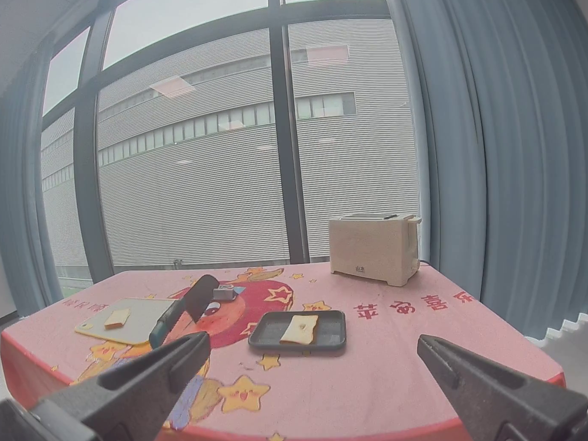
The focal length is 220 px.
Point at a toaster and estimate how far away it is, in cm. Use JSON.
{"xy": [376, 247], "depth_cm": 53.1}
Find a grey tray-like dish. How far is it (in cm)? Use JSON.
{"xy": [331, 327], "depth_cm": 37.0}
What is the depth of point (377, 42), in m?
0.88
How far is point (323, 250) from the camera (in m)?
1.10
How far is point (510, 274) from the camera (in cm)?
86.8
